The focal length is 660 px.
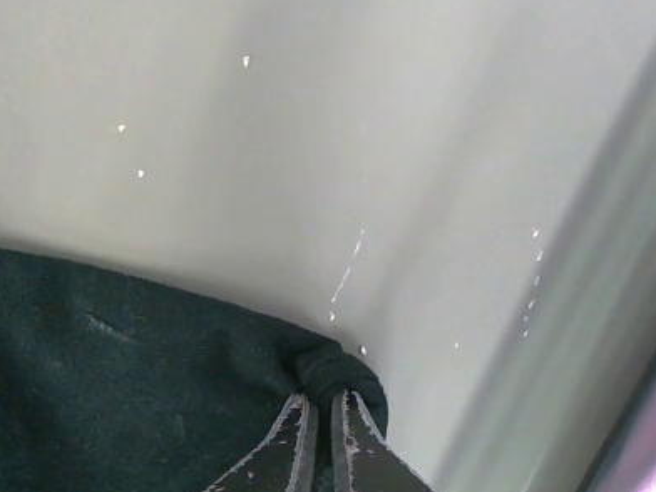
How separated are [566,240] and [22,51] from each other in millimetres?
121

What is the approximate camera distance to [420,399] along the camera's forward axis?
160 mm

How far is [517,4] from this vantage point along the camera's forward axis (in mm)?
137

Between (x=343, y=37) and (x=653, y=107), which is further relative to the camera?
(x=653, y=107)

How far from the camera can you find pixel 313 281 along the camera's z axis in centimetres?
14.2

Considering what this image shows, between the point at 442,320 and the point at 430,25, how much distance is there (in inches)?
2.56

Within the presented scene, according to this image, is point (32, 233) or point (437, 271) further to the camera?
point (437, 271)

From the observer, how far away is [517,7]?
137 mm

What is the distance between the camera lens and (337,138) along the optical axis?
0.135 metres

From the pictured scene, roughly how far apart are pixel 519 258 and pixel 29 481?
118 millimetres

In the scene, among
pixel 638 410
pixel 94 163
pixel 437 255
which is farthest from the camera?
pixel 638 410

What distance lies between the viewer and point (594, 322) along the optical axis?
16.8 centimetres

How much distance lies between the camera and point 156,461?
0.138 metres

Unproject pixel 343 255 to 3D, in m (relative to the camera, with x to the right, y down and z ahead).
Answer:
(0.003, 0.002, 0.143)

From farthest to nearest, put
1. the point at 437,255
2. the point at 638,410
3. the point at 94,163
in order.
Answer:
the point at 638,410 > the point at 437,255 > the point at 94,163

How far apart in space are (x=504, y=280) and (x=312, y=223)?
0.051 m

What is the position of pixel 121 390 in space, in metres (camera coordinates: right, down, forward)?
(-0.042, 0.030, 0.133)

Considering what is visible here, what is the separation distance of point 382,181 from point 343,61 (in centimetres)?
2.6

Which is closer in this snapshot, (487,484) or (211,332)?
(211,332)

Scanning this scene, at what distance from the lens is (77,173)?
0.123m

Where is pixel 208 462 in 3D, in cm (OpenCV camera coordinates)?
(-2.6, 4.8, 14.2)

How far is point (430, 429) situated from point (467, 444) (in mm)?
13

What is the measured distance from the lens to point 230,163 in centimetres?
13.0
